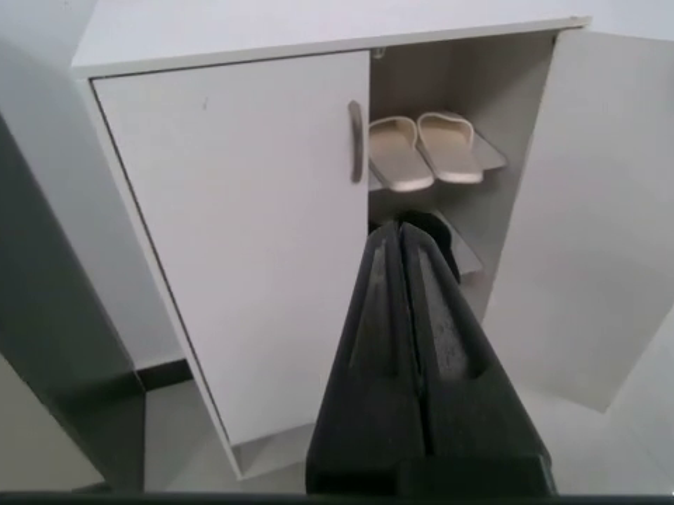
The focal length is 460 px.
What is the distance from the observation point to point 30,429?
56.7cm

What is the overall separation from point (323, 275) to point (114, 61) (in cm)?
29.4

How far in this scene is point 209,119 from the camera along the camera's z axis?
1.310ft

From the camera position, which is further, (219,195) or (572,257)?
(572,257)

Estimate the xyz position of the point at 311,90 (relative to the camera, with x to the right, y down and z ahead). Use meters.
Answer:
(-0.022, -0.143, 0.409)

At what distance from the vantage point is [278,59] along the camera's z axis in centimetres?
38.9

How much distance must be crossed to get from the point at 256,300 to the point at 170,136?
0.21 m

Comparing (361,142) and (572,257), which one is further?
(572,257)

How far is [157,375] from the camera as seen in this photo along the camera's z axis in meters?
0.93

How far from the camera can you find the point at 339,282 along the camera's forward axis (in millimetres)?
553

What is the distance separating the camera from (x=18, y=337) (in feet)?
1.65

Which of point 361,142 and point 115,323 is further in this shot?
point 115,323

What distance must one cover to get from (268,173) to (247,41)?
4.51 inches

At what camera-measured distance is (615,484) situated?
0.78 m

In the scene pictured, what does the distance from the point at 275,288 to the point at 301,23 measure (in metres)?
0.28

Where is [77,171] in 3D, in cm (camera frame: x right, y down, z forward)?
(-35.2, -11.0, 64.6)

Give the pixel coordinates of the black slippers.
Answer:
(435, 229)

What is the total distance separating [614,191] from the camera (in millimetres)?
561
